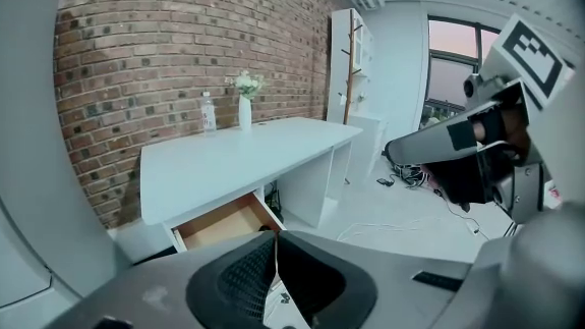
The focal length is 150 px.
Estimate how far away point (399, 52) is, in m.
1.69
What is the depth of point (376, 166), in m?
1.98
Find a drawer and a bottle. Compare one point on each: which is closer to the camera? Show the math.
Drawer: at (241, 217), depth ≈ 54.6 cm
Bottle: at (205, 103), depth ≈ 67.4 cm
Compare the depths: 54.6 < 67.4
Closer: drawer
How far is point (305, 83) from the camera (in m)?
1.36
